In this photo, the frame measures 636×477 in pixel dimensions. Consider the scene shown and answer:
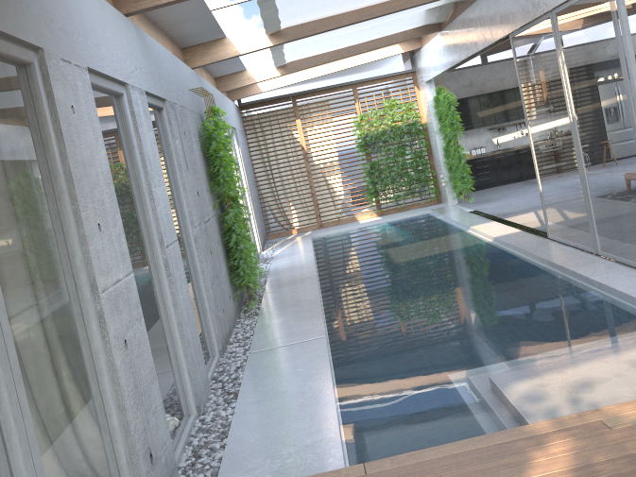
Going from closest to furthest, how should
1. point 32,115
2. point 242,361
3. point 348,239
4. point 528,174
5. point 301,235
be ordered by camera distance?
1. point 32,115
2. point 242,361
3. point 348,239
4. point 301,235
5. point 528,174

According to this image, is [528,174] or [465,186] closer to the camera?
[465,186]

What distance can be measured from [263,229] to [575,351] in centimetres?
1265

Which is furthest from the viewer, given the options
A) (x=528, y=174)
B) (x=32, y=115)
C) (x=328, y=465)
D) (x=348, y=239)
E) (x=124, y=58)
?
(x=528, y=174)

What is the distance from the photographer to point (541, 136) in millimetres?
10280

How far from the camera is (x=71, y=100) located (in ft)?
14.4

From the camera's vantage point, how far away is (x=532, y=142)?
10713 mm

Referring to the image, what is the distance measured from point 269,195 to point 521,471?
1530 cm

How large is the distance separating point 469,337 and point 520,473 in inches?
121

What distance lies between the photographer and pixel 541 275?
29.5 ft

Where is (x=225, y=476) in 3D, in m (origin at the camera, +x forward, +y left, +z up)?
(4.97, 0.53, -1.38)

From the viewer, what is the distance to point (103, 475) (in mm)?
3937

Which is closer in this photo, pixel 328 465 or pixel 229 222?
pixel 328 465

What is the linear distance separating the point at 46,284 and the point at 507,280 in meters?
6.37

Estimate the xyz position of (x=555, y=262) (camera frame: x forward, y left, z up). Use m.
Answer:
(9.26, -2.65, -0.27)

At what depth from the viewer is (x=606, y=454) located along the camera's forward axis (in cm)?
405

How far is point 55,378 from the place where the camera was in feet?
11.7

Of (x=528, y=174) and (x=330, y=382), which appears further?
(x=528, y=174)

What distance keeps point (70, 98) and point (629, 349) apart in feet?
12.7

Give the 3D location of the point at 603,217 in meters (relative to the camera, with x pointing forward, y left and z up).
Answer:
(8.68, -3.01, 0.22)

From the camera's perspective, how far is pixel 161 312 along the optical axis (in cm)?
597

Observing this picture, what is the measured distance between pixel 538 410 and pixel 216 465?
6.42 feet

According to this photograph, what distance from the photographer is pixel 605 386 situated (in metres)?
4.98
